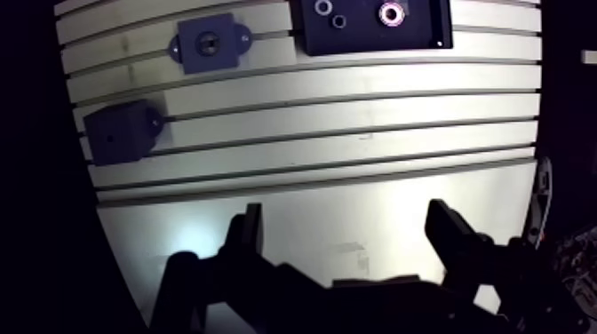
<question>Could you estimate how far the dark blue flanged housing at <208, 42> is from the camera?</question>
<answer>About 0.435 metres.</answer>
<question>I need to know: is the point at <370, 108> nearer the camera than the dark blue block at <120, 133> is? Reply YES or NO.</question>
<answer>NO.</answer>
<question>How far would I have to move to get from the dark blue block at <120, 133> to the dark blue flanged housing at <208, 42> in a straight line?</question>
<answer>About 0.172 metres.</answer>
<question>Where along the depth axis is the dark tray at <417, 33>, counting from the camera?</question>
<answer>About 0.432 metres.</answer>
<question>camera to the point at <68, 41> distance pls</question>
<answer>About 0.430 metres.</answer>
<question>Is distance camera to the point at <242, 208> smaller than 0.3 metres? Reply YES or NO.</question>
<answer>NO.</answer>
